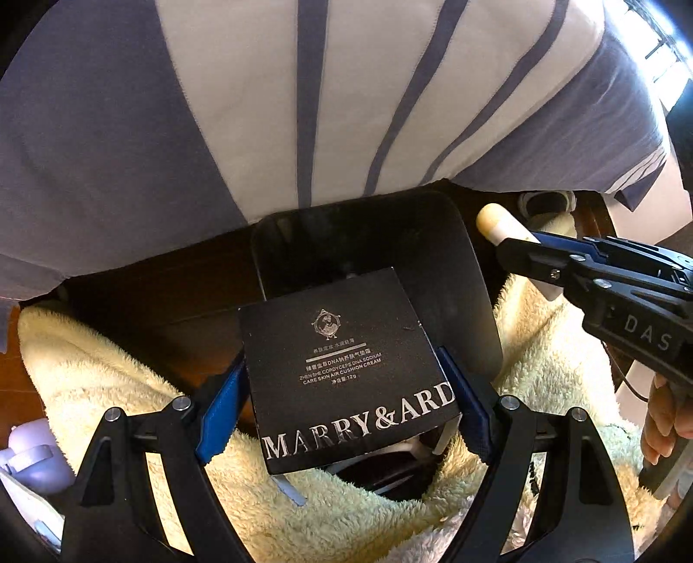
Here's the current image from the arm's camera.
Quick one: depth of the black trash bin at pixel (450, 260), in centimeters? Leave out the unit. 22.5
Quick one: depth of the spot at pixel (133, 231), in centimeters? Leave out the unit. 13.6
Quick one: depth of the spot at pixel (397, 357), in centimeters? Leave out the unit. 9.2
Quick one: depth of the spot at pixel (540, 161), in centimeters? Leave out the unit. 18.5
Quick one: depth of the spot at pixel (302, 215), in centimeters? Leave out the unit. 20.2
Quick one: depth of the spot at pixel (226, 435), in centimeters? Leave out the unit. 7.4
